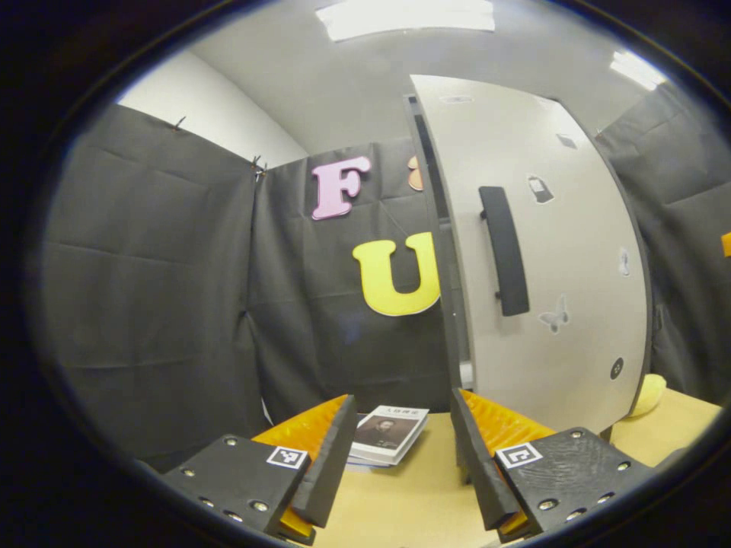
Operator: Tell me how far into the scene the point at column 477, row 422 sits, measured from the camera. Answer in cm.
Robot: about 8.9 centimeters
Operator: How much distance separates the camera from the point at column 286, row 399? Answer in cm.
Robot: about 91.4 centimeters
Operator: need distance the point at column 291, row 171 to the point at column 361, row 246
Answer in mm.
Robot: about 668 millimeters
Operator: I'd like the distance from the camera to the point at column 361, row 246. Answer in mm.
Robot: about 980 millimeters
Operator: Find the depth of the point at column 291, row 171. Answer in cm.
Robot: about 117.1 centimeters
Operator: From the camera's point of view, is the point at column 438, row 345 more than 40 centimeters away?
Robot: yes
